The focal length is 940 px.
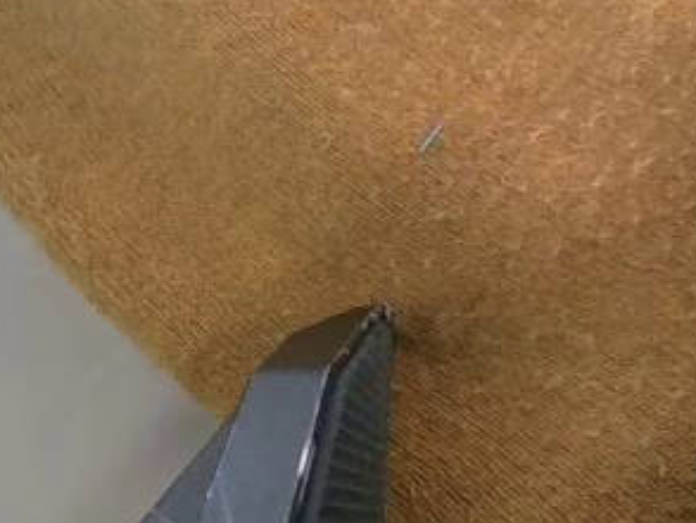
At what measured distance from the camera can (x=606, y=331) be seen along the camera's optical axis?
9.5 cm

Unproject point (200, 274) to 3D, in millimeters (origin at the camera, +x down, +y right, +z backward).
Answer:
(2, -17, -117)

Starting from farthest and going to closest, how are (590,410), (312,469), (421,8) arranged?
1. (421,8)
2. (590,410)
3. (312,469)

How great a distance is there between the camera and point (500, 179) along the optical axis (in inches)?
4.08

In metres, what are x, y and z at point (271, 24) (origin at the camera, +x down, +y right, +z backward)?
(-0.030, -0.009, -0.120)

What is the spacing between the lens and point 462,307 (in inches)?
4.02

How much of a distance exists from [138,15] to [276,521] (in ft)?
0.26

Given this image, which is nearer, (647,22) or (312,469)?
(312,469)

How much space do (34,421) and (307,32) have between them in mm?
58

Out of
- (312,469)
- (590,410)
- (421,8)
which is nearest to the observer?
(312,469)

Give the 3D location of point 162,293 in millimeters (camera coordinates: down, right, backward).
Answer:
(4, -22, -118)

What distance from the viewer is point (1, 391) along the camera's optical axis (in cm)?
12.5

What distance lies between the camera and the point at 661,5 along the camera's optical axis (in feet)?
0.36

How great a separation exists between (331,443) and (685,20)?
69 mm

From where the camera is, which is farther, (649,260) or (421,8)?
(421,8)

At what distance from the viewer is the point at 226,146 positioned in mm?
119

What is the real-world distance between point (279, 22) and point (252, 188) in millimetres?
22

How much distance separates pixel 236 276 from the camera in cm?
11.5

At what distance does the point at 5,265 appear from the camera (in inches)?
5.16

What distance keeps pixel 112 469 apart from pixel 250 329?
0.02m

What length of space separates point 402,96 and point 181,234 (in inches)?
1.26

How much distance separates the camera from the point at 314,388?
0.08m

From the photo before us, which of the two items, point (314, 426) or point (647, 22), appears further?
point (647, 22)
